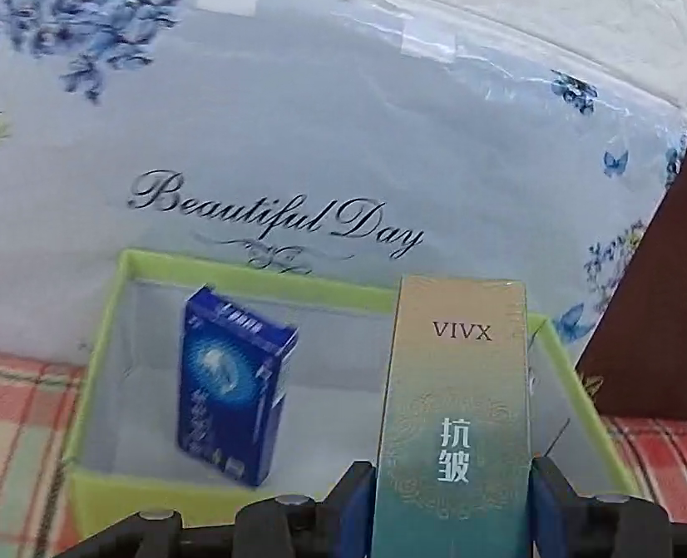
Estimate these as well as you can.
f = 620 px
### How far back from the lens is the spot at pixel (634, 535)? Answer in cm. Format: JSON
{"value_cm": 7.8}

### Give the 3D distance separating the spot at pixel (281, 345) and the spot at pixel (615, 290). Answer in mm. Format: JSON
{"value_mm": 262}

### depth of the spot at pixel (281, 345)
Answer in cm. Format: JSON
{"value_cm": 28.4}

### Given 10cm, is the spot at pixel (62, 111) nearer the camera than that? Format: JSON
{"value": false}

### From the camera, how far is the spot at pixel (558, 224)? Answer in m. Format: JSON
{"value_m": 0.377}

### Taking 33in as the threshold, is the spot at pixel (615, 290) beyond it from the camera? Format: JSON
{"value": false}

